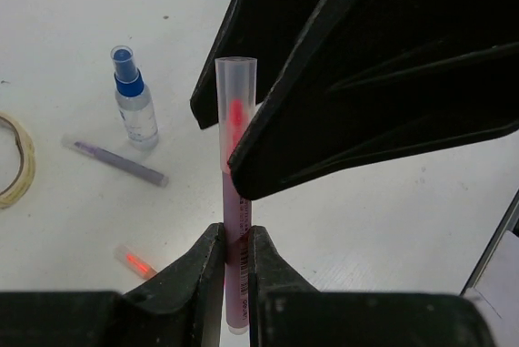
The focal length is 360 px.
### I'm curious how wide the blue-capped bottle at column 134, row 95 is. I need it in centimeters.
2.9cm

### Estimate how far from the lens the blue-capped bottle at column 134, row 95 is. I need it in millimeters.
308mm

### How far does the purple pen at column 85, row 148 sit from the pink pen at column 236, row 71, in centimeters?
31.4cm

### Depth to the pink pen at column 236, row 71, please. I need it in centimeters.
11.0cm

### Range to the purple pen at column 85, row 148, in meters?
0.374m

